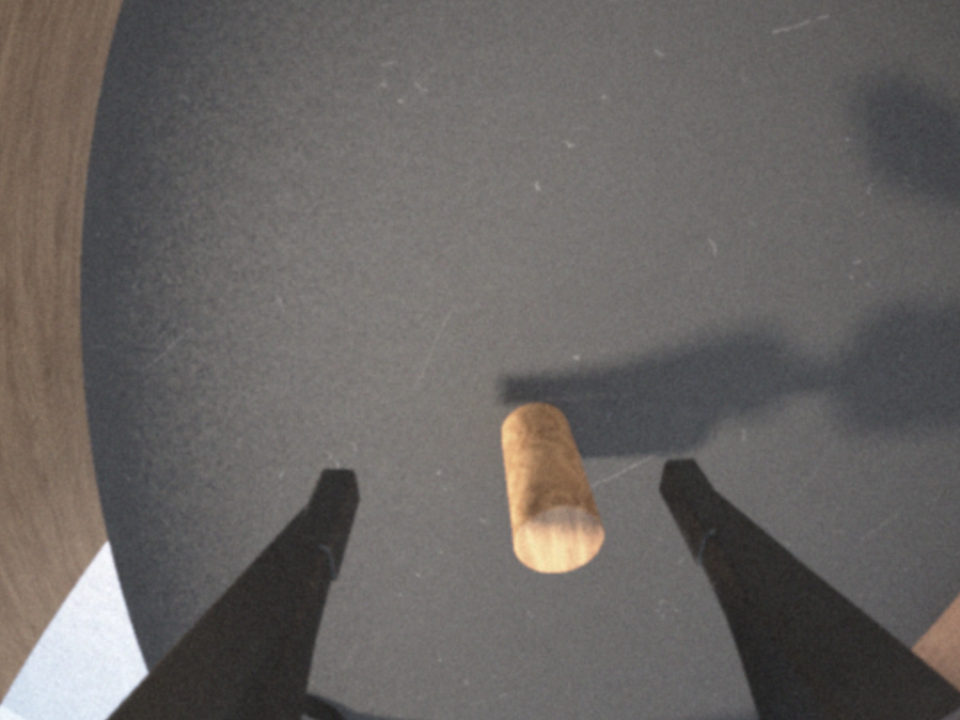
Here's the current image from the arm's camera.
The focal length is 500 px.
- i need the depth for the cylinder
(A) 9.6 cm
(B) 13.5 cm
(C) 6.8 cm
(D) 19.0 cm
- B
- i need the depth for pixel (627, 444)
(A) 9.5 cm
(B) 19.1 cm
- B
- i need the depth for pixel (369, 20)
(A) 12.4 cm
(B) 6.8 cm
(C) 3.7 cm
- A
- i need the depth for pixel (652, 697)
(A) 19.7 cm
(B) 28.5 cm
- B
